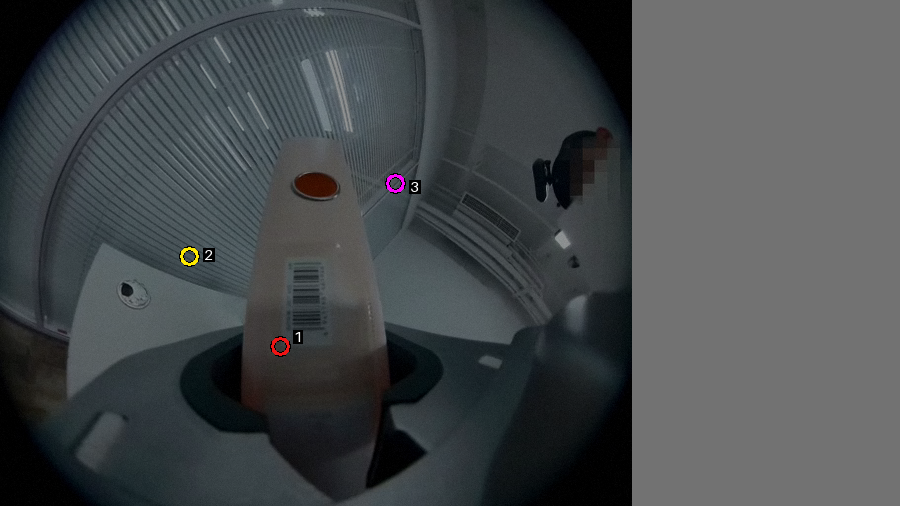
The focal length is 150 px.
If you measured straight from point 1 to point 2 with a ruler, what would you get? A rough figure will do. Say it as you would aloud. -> fifty-five centimetres
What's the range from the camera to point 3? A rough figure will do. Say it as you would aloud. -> one hundred seven centimetres
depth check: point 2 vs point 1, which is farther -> point 2
